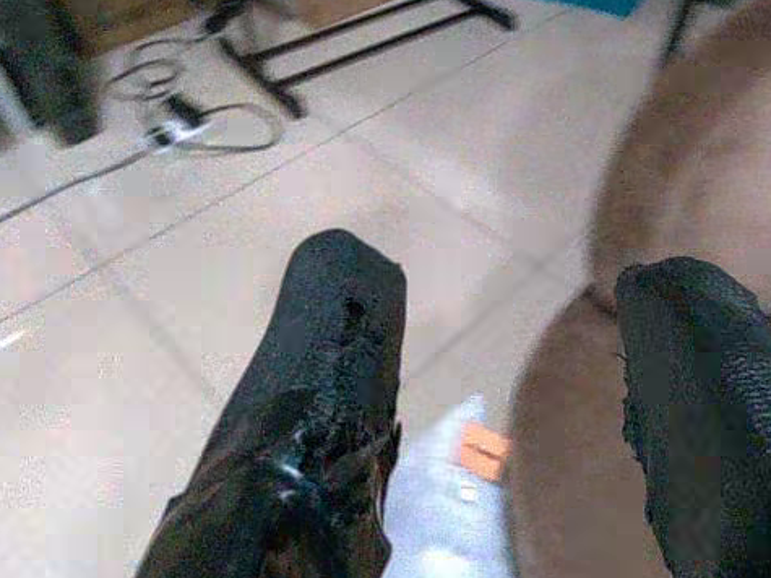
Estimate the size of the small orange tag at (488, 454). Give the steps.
Physical span ≈ 4.3 cm
Edges: (459, 444), (505, 460)
Apparent span = √((505 - 459)² + (460 - 444)²) = 49 px
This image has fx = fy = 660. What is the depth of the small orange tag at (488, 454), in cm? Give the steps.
Depth = focal length × physical span / apparent span = 660 × 4.3 / 49 = 57.9 cm
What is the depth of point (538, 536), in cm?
52.0
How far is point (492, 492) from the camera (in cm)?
56.6
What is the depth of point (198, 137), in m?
1.358
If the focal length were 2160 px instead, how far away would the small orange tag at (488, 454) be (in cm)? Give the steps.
Depth = focal length × physical span / apparent span = 2160 × 4.3 / 49 = 189.6 cm
